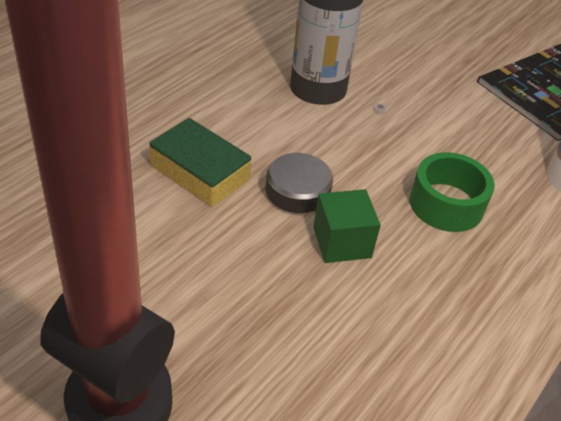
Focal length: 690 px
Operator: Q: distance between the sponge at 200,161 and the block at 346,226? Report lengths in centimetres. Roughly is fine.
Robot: 21 cm
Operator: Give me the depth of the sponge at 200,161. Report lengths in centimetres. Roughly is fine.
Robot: 86 cm
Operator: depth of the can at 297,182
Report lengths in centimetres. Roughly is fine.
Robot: 86 cm
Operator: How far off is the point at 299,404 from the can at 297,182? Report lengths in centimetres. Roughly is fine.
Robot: 28 cm
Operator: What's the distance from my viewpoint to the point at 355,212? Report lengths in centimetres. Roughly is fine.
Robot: 80 cm
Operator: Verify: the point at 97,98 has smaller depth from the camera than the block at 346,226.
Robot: Yes
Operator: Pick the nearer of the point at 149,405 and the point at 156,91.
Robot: The point at 149,405
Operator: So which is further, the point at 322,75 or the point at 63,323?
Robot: The point at 322,75
